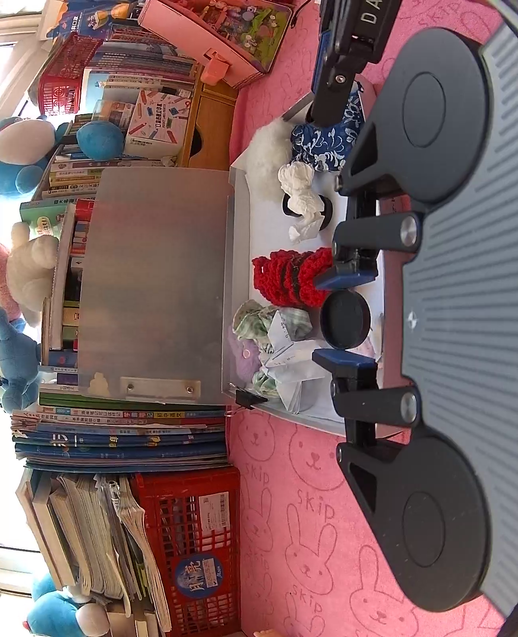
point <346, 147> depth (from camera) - 19 centimetres
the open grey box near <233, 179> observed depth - 37 centimetres
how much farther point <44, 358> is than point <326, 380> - 9 centimetres
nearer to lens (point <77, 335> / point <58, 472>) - point <58, 472>
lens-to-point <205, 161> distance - 42 centimetres
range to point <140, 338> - 35 centimetres
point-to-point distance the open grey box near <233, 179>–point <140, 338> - 24 centimetres
